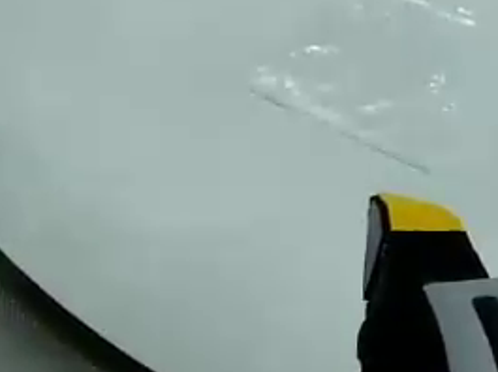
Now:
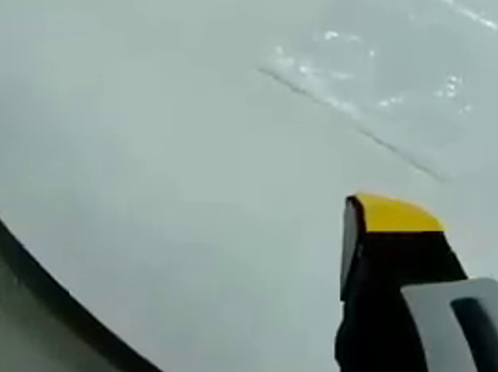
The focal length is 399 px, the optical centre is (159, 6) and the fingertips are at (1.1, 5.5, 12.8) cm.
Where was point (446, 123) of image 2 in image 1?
[432, 121]
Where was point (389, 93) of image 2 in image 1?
[374, 98]
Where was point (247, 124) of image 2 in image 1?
[235, 142]
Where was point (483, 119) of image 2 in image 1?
[469, 114]
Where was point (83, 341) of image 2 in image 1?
[92, 363]
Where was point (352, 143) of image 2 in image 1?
[339, 150]
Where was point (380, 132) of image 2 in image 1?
[367, 136]
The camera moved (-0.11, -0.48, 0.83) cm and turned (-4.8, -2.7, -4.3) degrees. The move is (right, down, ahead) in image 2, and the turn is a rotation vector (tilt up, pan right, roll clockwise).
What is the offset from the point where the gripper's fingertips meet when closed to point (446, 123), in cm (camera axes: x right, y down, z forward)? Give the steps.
Same point in image 1: (432, 121)
Lens distortion: too large to triangulate
Estimated depth ≈ 23.7 cm
Right of the camera ≈ 21.9 cm
Down from the camera ≈ 8.9 cm
Offset = (right, down, depth) − fingertips = (21.9, 8.9, 23.7) − (1.1, 5.5, 12.8) = (20.8, 3.4, 10.9) cm
Between the fingers? no
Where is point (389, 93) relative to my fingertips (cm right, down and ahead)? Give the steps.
Same point in image 1: (374, 98)
Lens distortion: too large to triangulate
Estimated depth ≈ 27.2 cm
Right of the camera ≈ 18.2 cm
Down from the camera ≈ 6.8 cm
Offset = (right, down, depth) − fingertips = (18.2, 6.8, 27.2) − (1.1, 5.5, 12.8) = (17.1, 1.3, 14.4) cm
Between the fingers? no
